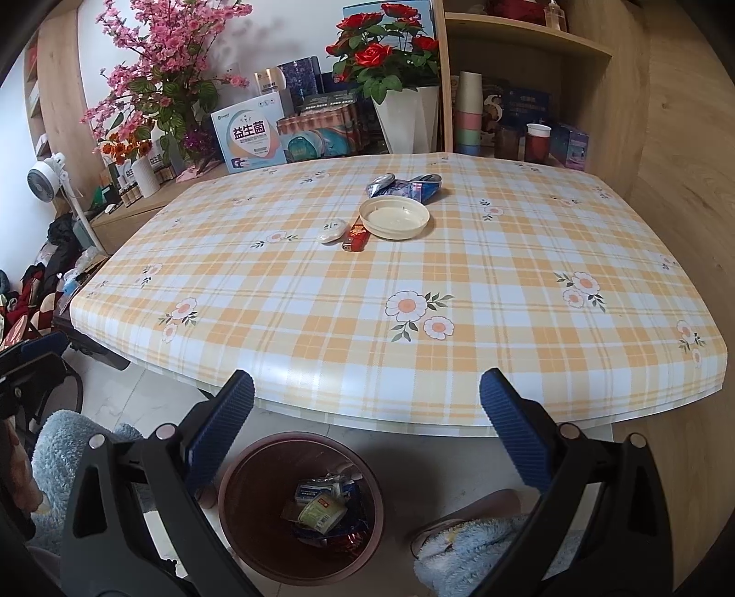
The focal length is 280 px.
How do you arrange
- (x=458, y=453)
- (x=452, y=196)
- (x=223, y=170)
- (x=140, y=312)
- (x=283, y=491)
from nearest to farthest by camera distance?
(x=140, y=312) < (x=452, y=196) < (x=283, y=491) < (x=458, y=453) < (x=223, y=170)

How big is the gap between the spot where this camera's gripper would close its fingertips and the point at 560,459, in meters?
0.091

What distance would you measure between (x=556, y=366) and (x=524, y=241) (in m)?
0.182

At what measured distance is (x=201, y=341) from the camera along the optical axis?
0.258 meters

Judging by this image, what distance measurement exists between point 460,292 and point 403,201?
17.8 cm

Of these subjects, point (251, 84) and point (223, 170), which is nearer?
point (251, 84)

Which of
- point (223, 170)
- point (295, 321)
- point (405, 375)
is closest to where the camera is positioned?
point (405, 375)

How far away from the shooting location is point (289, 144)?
0.666 metres

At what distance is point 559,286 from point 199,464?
32.7cm

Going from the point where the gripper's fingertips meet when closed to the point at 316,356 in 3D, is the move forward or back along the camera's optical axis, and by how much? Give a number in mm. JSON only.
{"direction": "forward", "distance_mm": 105}

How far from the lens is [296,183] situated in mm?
538

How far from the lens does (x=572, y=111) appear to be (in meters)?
0.552

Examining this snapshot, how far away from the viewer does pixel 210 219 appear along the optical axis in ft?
1.590

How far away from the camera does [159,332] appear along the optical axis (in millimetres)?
275

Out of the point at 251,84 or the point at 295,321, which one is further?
the point at 251,84

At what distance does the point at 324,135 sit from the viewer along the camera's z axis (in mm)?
624

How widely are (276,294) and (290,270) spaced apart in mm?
41

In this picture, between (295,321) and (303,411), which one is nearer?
(303,411)

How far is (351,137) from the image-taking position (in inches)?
25.24

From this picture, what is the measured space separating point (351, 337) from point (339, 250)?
0.445 ft

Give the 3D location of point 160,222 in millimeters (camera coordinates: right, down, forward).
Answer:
(-517, -177, 549)

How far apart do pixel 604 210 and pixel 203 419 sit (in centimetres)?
60.3

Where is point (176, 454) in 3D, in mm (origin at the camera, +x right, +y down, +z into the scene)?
(-57, 47, 59)

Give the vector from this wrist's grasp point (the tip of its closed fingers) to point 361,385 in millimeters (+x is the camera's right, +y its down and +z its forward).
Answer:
(-6, 35, 85)

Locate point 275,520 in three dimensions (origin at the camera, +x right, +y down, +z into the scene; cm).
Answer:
(-18.3, 44.7, 40.3)

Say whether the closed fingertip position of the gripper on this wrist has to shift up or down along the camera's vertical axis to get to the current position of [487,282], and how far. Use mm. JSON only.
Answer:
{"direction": "up", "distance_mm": 48}

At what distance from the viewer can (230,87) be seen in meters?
0.839
